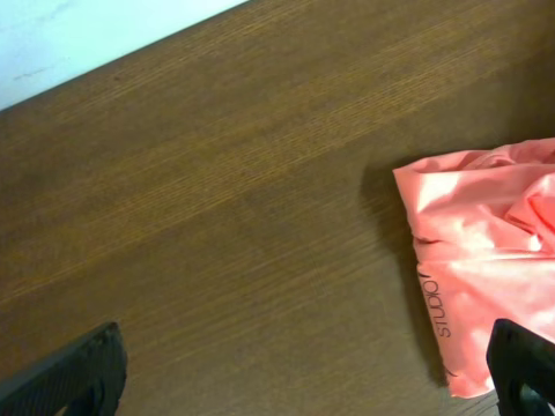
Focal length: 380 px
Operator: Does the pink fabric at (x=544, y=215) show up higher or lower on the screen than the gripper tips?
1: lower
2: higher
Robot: 2
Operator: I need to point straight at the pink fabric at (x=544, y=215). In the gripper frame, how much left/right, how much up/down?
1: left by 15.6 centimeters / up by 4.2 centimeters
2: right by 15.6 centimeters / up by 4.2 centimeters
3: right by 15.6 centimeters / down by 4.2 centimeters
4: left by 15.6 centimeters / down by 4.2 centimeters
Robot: 3
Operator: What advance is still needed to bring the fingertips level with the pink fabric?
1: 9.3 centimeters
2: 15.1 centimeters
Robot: 2
